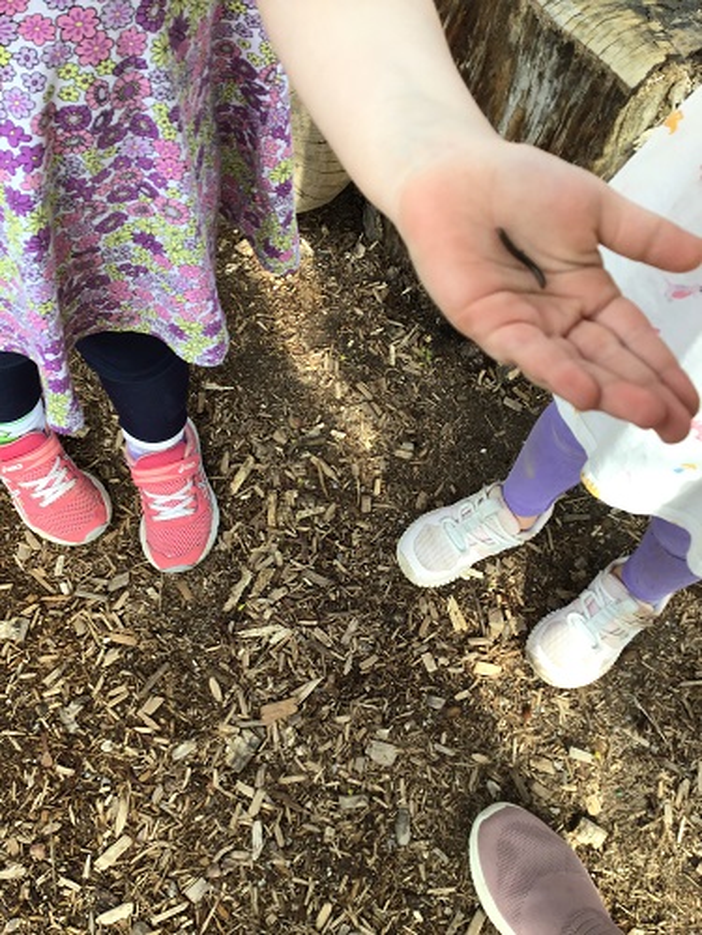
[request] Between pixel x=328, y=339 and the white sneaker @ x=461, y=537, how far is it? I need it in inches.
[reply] 11.5 inches
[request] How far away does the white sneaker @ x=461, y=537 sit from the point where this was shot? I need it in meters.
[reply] 1.311 meters
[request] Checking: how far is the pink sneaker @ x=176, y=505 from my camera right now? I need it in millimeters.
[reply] 1280 millimeters
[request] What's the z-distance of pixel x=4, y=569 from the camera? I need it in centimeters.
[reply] 131.3 centimeters
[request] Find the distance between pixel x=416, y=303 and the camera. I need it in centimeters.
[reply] 147.9 centimeters
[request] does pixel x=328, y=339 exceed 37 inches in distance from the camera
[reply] Yes
